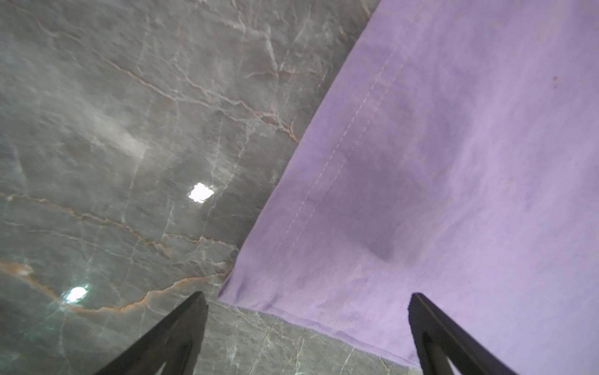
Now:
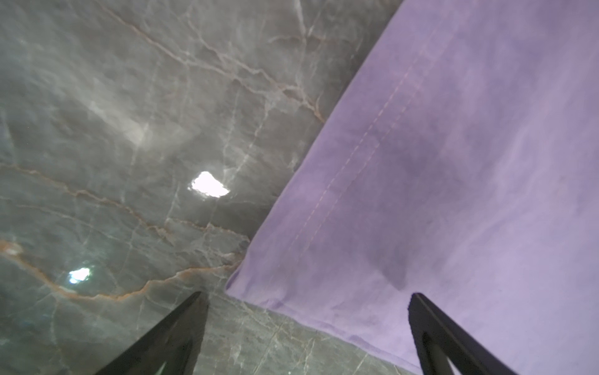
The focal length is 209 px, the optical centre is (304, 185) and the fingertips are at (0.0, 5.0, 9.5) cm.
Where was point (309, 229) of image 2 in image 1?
[291, 236]
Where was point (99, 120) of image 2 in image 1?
[100, 152]
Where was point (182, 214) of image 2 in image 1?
[177, 229]
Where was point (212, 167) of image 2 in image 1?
[202, 186]
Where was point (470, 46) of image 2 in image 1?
[419, 72]
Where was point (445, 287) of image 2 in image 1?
[418, 281]
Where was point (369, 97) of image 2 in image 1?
[334, 120]
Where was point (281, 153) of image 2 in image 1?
[263, 171]
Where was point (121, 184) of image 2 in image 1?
[121, 206]
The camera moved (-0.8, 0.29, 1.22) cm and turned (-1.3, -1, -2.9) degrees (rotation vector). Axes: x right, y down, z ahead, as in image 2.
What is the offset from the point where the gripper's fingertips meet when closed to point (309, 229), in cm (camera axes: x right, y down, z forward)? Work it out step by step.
Same point in image 1: (291, 236)
Lens distortion: small
Without the rotation = (291, 236) rotated by (1.3, 1, 2.9) degrees = (292, 230)
Disparity in x = 292 - 309 = -17 px
Pixels from centre = 292 - 304 = -12 px
Depth = (focal length * move right - pixels from centre * move ahead) / disparity = (209 * (-0.8) - (-12) * 1.22) / (-17) = (-167.2 - (-14.64)) / (-17) = -152.56 / (-17) = 9.0 cm
Right of the camera = (x - centre x) * depth / focal length = (309 - 304) * 9.0 / 209 = 0.2 cm
Down from the camera = (y - centre y) * depth / focal length = (229 - 185) * 9.0 / 209 = 1.9 cm
Offset = (right, down, depth) - fingertips = (0.2, 1.9, 9.0) - (0.0, 5.0, 9.5) = (0.2, -3.1, -0.5) cm
Would the fingertips close on that exact spot? no
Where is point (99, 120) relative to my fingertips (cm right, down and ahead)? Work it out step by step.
Same point in image 1: (100, 152)
Lens distortion: small, but non-square pixels can throw off triangulation
Estimated depth: about 7.6 cm
Right of the camera: about -7.5 cm
Down from the camera: about -2.2 cm
Offset = (right, down, depth) - fingertips = (-7.5, -2.2, 7.6) - (0.0, 5.0, 9.5) = (-7.5, -7.2, -1.9) cm
Would the fingertips close on that exact spot? no
